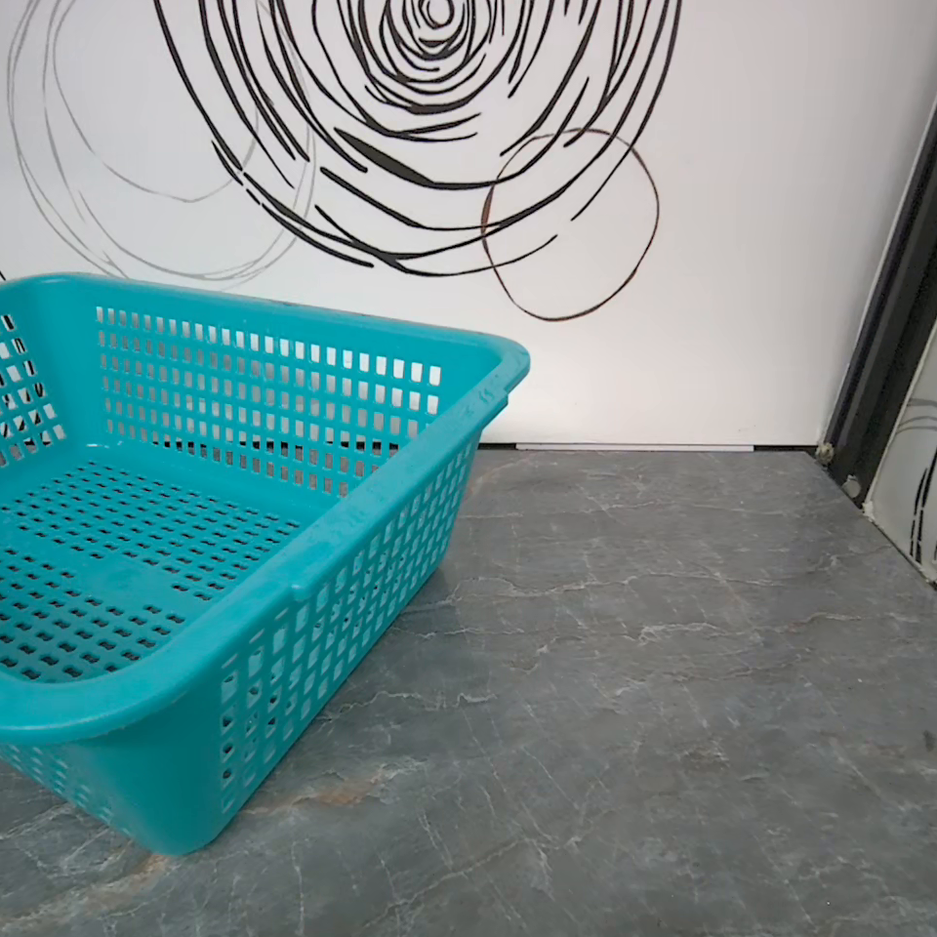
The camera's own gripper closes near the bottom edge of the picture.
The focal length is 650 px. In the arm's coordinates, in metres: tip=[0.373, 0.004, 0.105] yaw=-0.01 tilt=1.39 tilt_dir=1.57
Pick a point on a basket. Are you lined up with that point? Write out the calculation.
Basket: at (52, 534)
Where the gripper would land if it went straight down: below the image
Gap right in the image: about -0.229 m
Gap up in the image: about 0.256 m
Image right, in the arm's axes = (cos(yaw), sin(yaw)) = (cos(-0.01), sin(-0.01)) = (1.000, -0.010)
Image up, in the arm's axes = (-sin(yaw), cos(yaw)) = (0.010, 1.000)
Move = gap right * image right + gap up * image up = -0.229 * (1.000, -0.010) + 0.256 * (0.010, 1.000) = (-0.226, 0.258) m
New position = tip + move = (0.373, 0.004) + (-0.226, 0.258) = (0.147, 0.262) m
Length of the move = sqrt((-0.226)^2 + 0.258^2) = 0.343 m
Lined up (within 0.02 m)? 0.343 >= 0.02, so no
